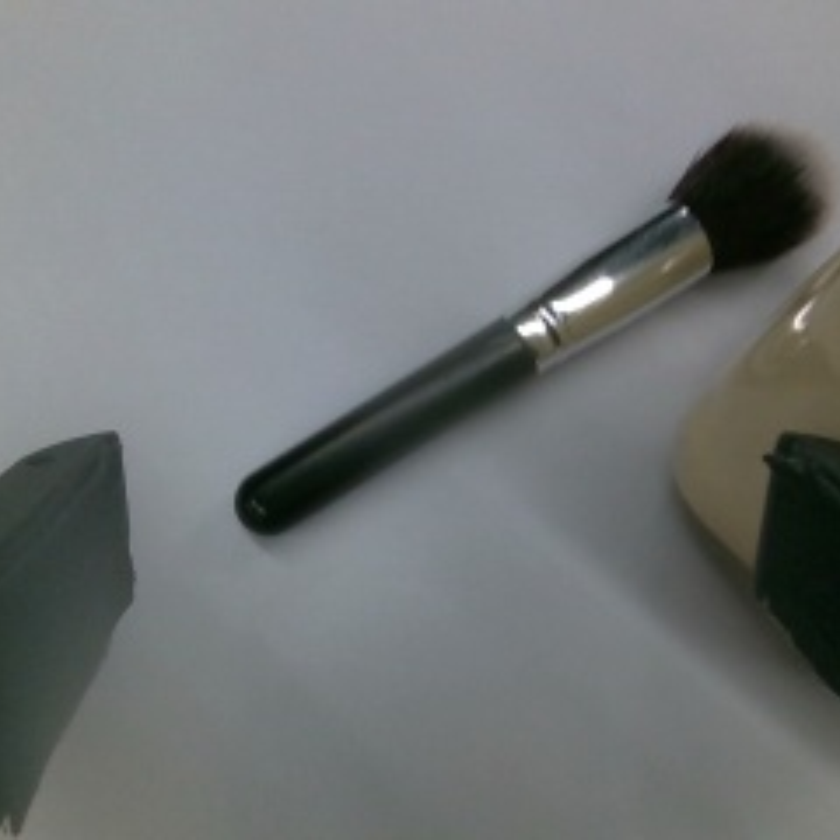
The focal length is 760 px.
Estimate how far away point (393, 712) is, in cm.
17.7
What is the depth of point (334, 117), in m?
0.220
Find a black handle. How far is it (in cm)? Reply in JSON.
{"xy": [488, 365], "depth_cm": 18.1}
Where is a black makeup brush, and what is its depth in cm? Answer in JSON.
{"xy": [740, 215], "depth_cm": 18.0}
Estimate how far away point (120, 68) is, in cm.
23.1
